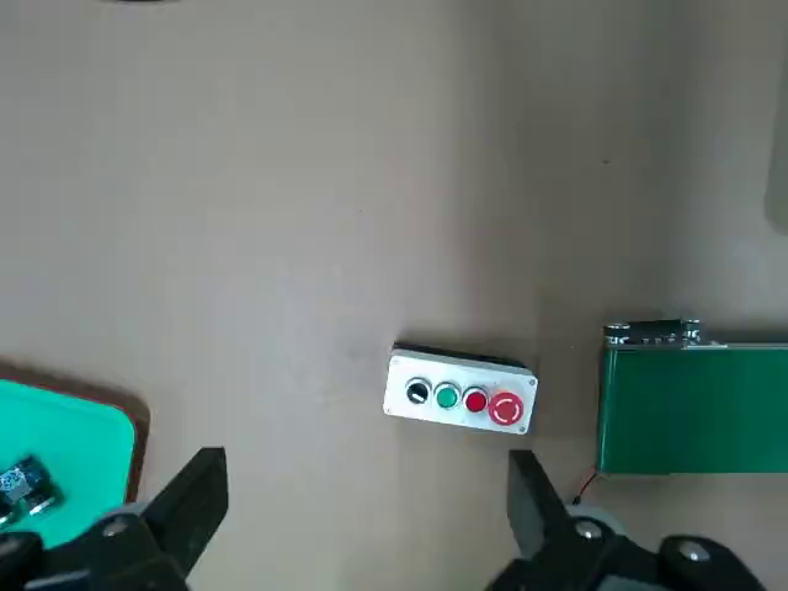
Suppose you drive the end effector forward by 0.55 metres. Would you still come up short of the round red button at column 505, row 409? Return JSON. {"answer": false}
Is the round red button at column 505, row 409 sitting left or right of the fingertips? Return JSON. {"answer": "right"}
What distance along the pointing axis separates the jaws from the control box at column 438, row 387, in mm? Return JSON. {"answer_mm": 375}
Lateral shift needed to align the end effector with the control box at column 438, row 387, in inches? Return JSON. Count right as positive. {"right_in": 2.0}
